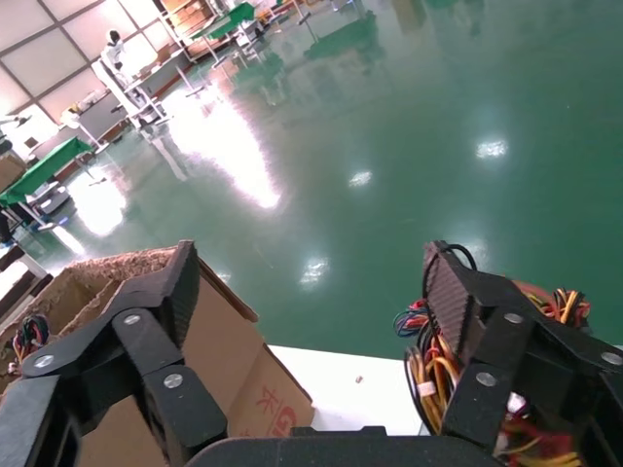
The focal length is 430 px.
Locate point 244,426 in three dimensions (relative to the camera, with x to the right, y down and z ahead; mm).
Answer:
(-66, 189, 408)

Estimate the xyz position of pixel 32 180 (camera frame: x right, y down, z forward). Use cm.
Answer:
(-337.8, -64.3, 488.9)

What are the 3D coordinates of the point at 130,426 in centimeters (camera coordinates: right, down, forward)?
(-13.9, 14.8, 31.3)

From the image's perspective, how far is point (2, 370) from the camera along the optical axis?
46.5cm

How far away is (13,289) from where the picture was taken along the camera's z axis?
3.519ft

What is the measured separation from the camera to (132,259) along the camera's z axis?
1.479 feet

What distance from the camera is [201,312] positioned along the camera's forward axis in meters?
0.389

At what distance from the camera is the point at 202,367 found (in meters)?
0.379

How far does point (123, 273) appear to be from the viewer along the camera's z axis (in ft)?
1.542

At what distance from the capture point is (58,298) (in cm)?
52.3

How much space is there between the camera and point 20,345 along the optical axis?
0.440 meters

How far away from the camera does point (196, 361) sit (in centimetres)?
37.5
